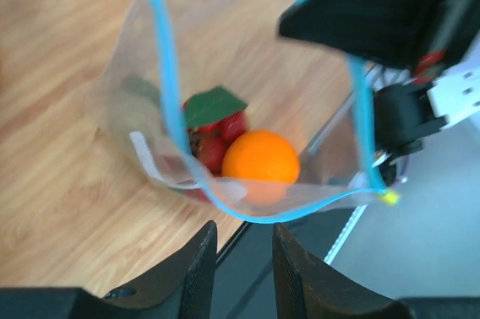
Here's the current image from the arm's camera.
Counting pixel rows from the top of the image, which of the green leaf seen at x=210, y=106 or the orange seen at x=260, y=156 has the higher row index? the orange
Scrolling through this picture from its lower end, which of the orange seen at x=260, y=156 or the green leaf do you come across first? the orange
